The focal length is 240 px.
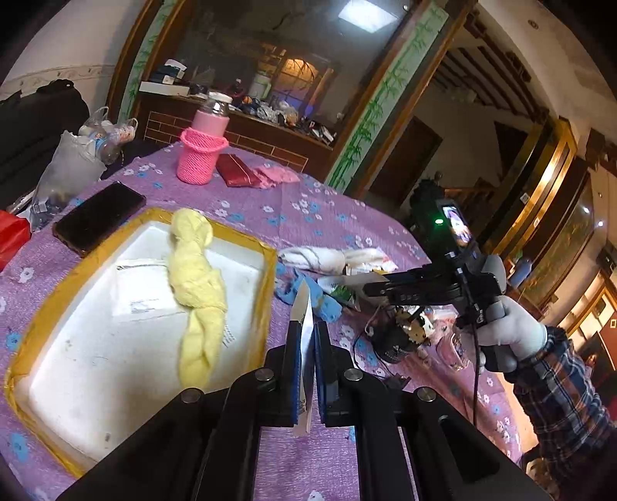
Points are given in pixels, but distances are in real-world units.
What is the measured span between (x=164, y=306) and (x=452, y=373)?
0.441m

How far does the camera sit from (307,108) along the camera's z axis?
45.78 inches

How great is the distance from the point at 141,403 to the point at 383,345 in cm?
28.2

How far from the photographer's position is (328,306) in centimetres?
28.7

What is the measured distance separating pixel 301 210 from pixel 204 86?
3.889 feet

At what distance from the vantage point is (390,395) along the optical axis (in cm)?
6.5

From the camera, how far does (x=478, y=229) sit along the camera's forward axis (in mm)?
1859

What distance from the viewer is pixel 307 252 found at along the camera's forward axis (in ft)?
1.126

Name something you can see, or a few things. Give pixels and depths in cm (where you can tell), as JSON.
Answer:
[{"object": "black phone", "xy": [98, 218]}, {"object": "yellow-rimmed white tray", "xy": [266, 293], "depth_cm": 23.5}, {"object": "thin white sachet", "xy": [305, 316]}, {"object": "knit sleeve", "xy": [203, 150], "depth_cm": 36.8}, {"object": "red pouch", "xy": [235, 175], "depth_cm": 48.5}, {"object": "yellow twisted cloth", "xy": [197, 285], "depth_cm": 20.4}]

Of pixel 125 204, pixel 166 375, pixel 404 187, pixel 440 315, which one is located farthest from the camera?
pixel 404 187

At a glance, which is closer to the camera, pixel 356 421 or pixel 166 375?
pixel 356 421

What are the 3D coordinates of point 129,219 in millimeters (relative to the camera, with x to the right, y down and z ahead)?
(-246, -64, 262)

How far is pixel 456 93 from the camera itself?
2373mm

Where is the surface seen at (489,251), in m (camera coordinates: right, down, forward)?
(1.702, -0.130, 1.682)

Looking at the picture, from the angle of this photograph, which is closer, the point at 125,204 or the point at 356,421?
the point at 356,421

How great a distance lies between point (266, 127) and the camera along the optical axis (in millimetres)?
1055

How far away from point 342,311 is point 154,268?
0.250 m

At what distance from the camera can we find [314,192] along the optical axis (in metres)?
0.673
